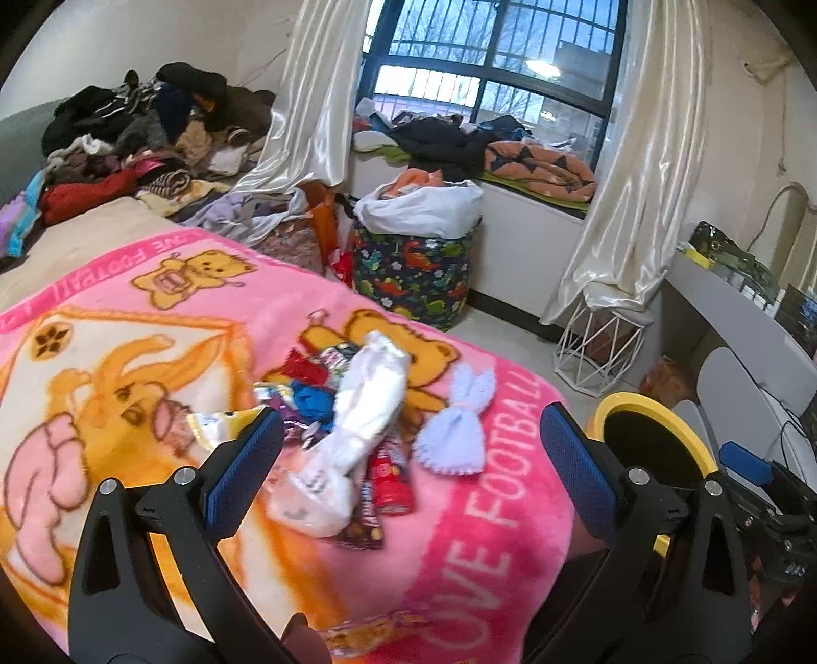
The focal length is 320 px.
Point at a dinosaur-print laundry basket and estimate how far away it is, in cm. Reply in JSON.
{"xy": [415, 277], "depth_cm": 120.3}
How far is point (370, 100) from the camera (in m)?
1.72
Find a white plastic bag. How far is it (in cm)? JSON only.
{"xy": [449, 211], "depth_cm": 108.8}
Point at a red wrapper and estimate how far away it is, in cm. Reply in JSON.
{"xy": [392, 496], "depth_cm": 20.7}
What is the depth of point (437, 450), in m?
0.24
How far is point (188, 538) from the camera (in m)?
0.04
